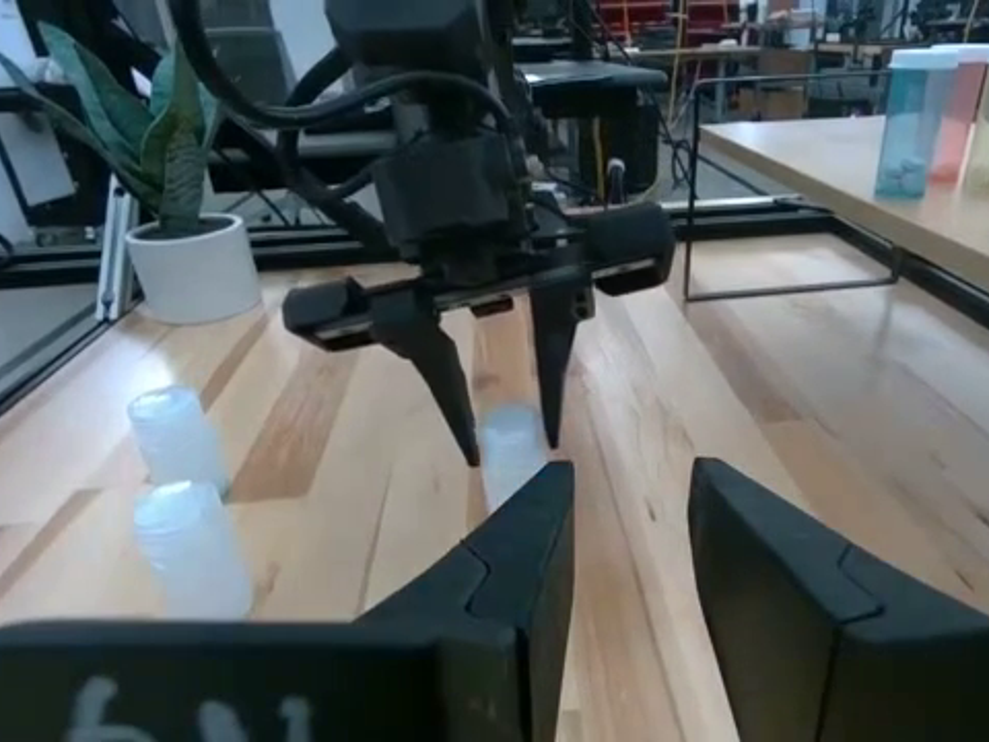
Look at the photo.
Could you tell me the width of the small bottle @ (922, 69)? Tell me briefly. About 2.1 cm, judging by the image.
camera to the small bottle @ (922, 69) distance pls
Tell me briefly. 28.9 cm, roughly.
